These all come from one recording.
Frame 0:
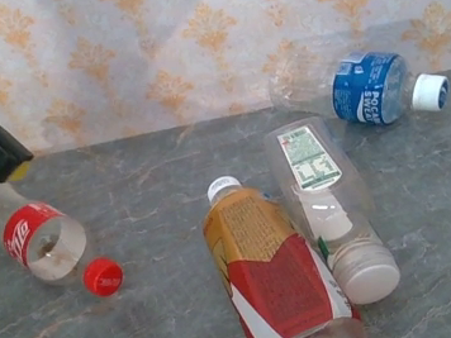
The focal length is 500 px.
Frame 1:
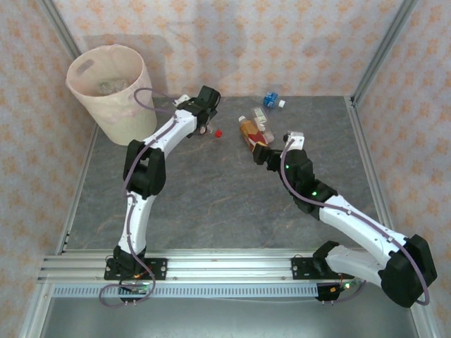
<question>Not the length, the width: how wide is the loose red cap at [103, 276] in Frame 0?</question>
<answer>The loose red cap at [103, 276] in Frame 0: about 3.2 cm.</answer>
